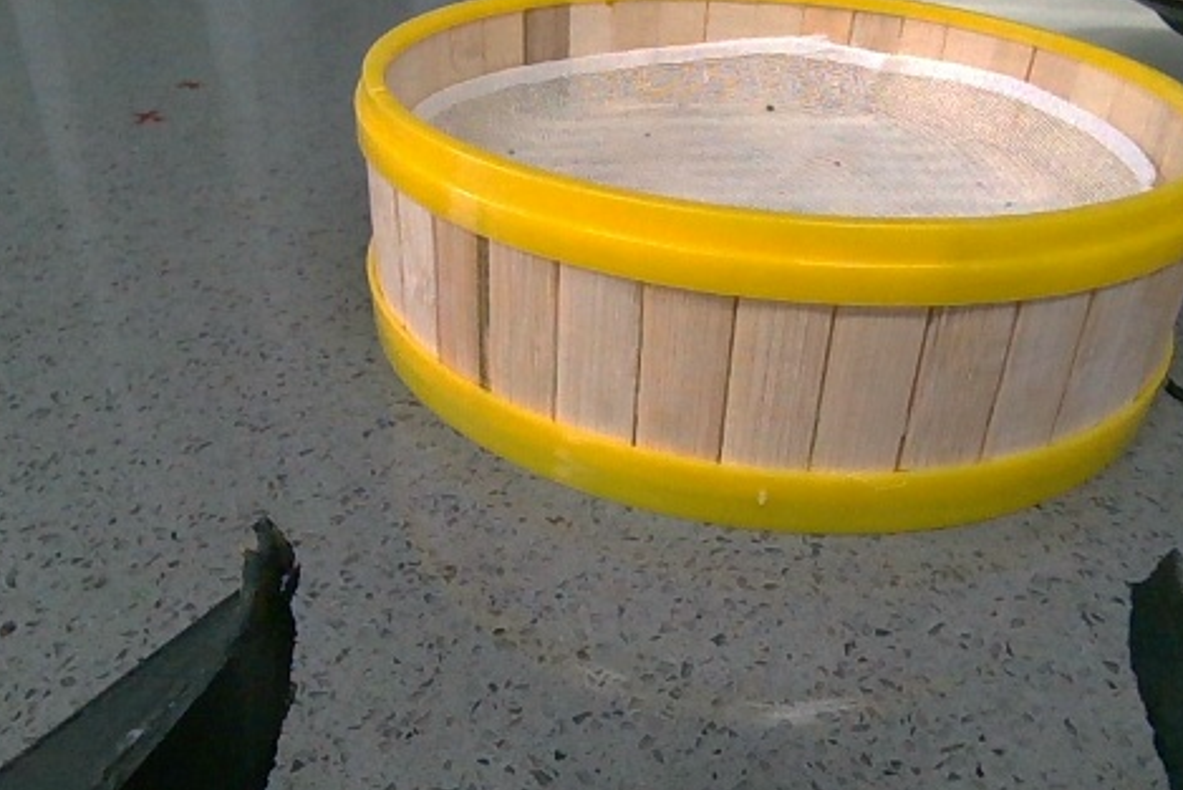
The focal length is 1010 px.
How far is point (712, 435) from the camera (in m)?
0.196
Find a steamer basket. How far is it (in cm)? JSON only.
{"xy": [672, 354], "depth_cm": 18.9}
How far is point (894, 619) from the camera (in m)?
0.186
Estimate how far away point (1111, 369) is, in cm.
20.6
